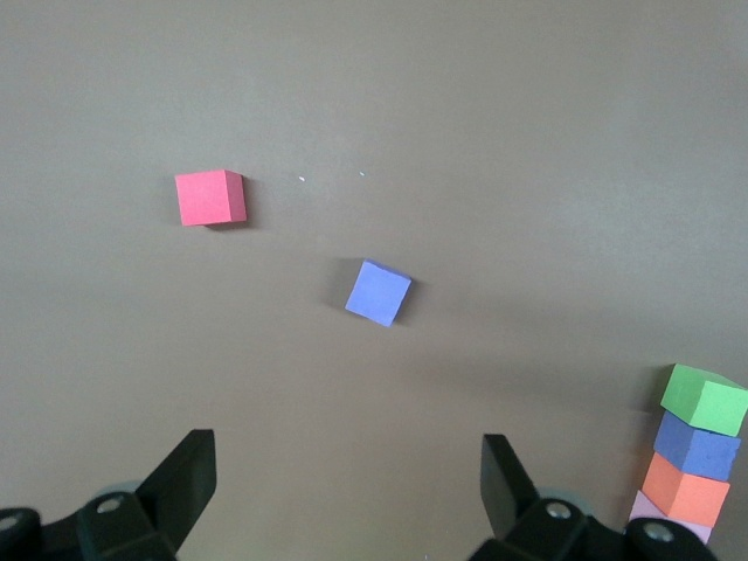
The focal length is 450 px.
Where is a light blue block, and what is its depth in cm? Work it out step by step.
Pixel: (380, 286)
Endpoints: (367, 317), (389, 268)
Size in pixels = √((389 - 367)² + (317 - 268)²) = 54 px
Real size ≈ 6.3 cm
Depth = focal length · real size / size in pixels = 450 · 6.3 / 54 = 52.5 cm
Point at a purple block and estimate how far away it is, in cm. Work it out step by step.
Pixel: (699, 452)
Endpoints: (686, 473), (702, 430)
Size in pixels = √((702 - 686)² + (473 - 430)²) = 46 px
Real size ≈ 5.6 cm
Depth = focal length · real size / size in pixels = 450 · 5.6 / 46 = 54.8 cm
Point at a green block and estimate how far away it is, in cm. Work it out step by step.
Pixel: (707, 400)
Endpoints: (696, 426), (716, 374)
Size in pixels = √((716 - 696)² + (426 - 374)²) = 56 px
Real size ≈ 7.0 cm
Depth = focal length · real size / size in pixels = 450 · 7.0 / 56 = 56.2 cm
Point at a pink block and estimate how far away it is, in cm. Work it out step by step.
Pixel: (212, 195)
Endpoints: (179, 202), (242, 194)
Size in pixels = √((242 - 179)² + (202 - 194)²) = 64 px
Real size ≈ 7.3 cm
Depth = focal length · real size / size in pixels = 450 · 7.3 / 64 = 51.3 cm
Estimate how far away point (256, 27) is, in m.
0.553
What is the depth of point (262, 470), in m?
0.629
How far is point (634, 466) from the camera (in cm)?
61.4
